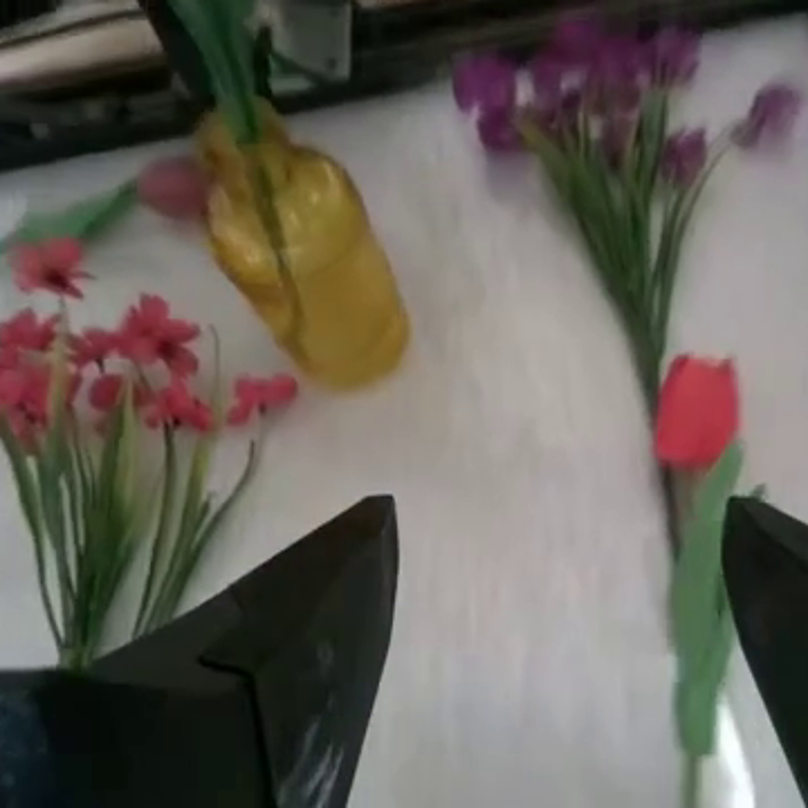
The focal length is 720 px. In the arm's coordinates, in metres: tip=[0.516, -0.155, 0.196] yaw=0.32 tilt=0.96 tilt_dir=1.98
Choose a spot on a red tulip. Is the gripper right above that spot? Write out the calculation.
Red tulip: at (694, 409)
Spot straight below the gripper: (585, 740)
Error right in the image ~ 0.052 m
Error up in the image ~ 0.116 m
Image right, in the arm's axes = (cos(yaw), sin(yaw)) = (cos(0.32), sin(0.32)) = (0.949, 0.315)
Image up, in the arm's axes = (-sin(yaw), cos(yaw)) = (-0.315, 0.949)
Move = error right * image right + error up * image up = 0.052 * (0.949, 0.315) + 0.116 * (-0.315, 0.949) = (0.013, 0.126) m
New position = tip + move = (0.516, -0.155) + (0.013, 0.126) = (0.529, -0.029) m
Distance to move = sqrt(0.013**2 + 0.126**2) = 0.127 m
Lined up (within 0.02 m)? 0.127 >= 0.02, so no
